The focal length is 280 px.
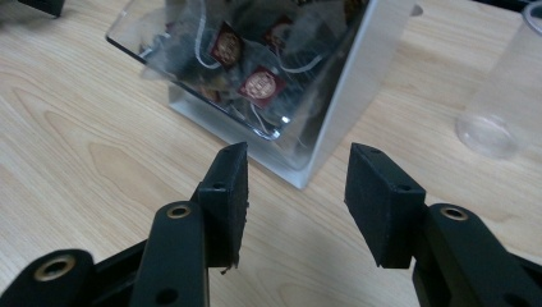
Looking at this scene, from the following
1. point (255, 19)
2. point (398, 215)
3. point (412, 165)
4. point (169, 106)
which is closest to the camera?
point (398, 215)

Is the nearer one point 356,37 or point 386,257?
point 386,257

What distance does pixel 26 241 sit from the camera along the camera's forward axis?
0.166m

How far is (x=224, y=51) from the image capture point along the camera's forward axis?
15.9cm

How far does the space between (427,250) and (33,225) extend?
8.42 inches

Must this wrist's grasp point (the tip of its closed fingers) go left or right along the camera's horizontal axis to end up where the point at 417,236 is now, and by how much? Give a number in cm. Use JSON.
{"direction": "right", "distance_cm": 3.0}

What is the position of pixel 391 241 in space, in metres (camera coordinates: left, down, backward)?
(-0.034, 0.024, -0.077)

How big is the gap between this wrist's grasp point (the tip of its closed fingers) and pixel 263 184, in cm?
8.5

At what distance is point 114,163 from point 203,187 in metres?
0.159

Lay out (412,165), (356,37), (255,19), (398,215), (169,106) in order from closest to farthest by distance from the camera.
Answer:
(398,215)
(356,37)
(255,19)
(412,165)
(169,106)

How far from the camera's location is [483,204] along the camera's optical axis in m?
0.193

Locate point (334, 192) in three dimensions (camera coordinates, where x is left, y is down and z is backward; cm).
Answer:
(-4.5, 2.7, -19.4)

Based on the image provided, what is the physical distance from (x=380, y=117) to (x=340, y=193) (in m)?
0.090

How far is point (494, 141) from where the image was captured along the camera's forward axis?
0.209 metres

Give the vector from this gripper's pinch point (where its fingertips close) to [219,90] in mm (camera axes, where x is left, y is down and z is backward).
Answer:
(38, -45, -46)

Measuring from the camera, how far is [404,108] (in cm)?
25.0

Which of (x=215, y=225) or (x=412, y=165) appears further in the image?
(x=412, y=165)

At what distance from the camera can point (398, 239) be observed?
7.6 centimetres

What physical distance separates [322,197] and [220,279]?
0.084m

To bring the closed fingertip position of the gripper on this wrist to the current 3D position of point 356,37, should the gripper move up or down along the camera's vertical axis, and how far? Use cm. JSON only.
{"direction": "up", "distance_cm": 6.1}

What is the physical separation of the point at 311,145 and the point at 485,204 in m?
0.132

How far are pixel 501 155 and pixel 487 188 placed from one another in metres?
0.036

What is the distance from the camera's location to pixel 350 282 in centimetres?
15.9

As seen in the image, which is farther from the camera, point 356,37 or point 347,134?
point 347,134

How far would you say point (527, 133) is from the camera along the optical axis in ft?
0.639

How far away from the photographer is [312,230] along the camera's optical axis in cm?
17.6

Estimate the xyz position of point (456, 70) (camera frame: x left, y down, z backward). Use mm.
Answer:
(-197, -87, -289)
